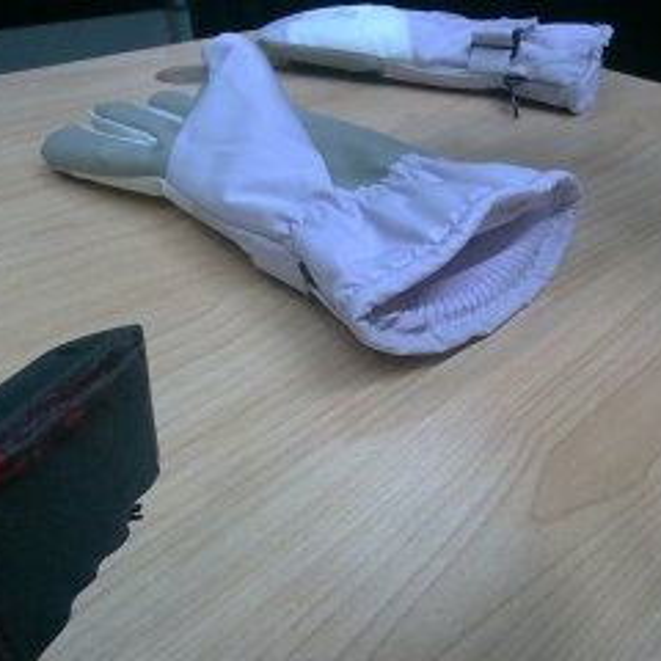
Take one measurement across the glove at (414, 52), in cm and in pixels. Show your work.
True size ≈ 23.3 cm
Opposite edges: (259, 39), (599, 69)
Size in pixels = √((599 − 259)² + (69 − 39)²) = 341 px
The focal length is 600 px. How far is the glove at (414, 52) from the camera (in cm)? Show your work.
Distance = focal length × true size / size in pixels = 600 × 23.3 / 341 = 41.0 cm
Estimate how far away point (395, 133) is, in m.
0.346
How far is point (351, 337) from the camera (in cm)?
20.2
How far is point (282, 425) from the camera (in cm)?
17.0
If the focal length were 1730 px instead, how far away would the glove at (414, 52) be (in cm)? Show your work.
Distance = focal length × true size / size in pixels = 1730 × 23.3 / 341 = 118.2 cm
